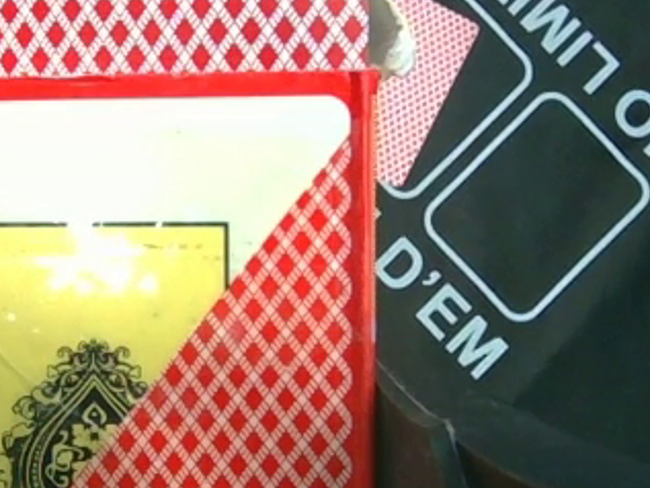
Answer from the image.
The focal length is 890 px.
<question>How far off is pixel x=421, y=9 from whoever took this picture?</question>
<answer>About 17.2in</answer>
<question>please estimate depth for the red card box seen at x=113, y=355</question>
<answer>About 4.0in</answer>
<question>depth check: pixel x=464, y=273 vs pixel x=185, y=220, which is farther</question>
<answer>Pixel x=464, y=273</answer>
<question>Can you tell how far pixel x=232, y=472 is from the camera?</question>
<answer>About 4.1in</answer>
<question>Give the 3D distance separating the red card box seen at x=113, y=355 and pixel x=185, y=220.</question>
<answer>About 0.7in</answer>
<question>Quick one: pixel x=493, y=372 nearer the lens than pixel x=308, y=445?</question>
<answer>Nope</answer>
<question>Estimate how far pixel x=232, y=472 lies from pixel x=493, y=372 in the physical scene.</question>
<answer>About 13.8in</answer>
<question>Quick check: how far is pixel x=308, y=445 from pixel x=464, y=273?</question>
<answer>About 13.9in</answer>
